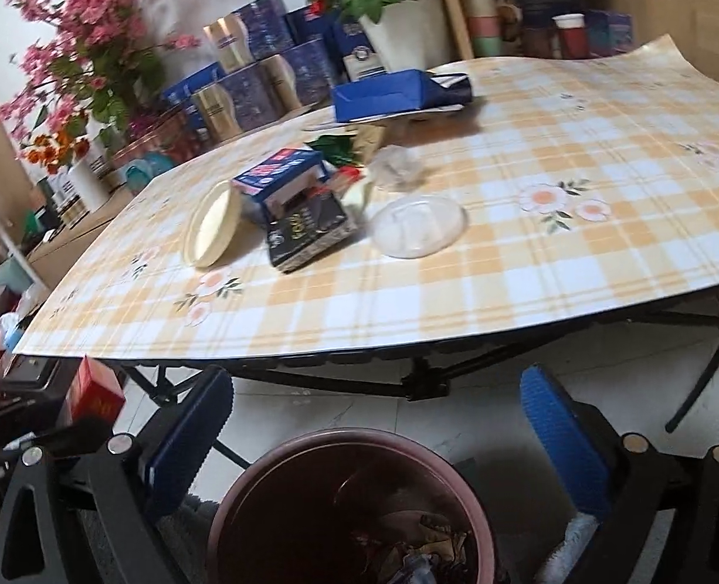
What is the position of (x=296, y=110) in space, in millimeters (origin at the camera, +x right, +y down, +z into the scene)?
(-170, -471, 853)

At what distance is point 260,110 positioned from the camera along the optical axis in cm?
82.2

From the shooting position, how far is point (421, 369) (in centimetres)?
37.5

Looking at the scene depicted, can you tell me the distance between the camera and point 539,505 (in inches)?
18.53

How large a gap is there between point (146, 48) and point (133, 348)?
109.2 centimetres

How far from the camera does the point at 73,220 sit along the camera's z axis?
1.08m

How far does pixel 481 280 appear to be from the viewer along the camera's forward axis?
19.5 cm

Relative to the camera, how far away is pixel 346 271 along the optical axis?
9.45 inches

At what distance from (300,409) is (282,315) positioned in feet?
1.97

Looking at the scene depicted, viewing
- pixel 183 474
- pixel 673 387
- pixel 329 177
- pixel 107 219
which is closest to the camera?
pixel 183 474

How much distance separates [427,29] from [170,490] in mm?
726

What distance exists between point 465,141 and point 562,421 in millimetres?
315

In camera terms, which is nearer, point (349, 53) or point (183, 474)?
point (183, 474)

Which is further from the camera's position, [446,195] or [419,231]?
[446,195]

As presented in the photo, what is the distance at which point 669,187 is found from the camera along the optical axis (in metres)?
0.19

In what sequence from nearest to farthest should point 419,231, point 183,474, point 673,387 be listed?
point 183,474 → point 419,231 → point 673,387

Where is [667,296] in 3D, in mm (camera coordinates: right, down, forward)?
(159, 6, 137)

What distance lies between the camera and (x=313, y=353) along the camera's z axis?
200 millimetres

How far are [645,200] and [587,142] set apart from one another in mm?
106

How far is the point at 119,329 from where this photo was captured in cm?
29.3

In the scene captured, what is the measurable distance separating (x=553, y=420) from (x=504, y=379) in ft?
2.10

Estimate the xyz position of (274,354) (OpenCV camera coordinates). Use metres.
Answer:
(-0.050, 0.037, 0.207)

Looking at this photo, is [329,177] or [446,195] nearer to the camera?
[446,195]
